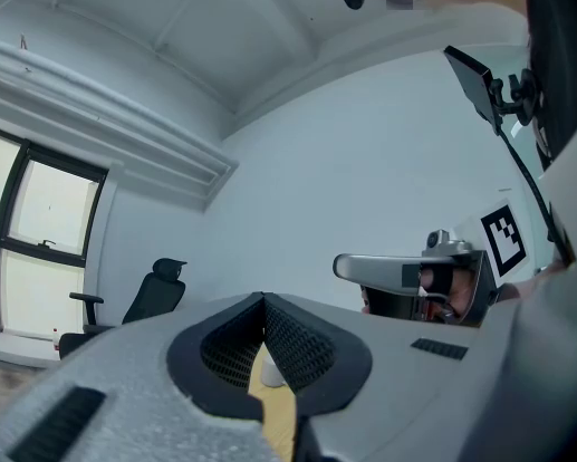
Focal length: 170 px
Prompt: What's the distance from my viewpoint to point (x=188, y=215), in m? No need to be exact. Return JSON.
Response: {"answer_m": 1.56}

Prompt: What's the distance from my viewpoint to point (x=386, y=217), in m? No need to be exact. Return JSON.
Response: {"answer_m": 0.84}

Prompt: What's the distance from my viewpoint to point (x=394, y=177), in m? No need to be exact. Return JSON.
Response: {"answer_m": 0.83}

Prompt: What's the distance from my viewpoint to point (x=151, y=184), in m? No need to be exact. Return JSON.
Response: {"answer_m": 1.22}

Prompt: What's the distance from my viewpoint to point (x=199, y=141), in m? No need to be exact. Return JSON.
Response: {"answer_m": 1.13}

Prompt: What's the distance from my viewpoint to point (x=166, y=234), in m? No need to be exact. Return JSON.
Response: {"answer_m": 1.36}

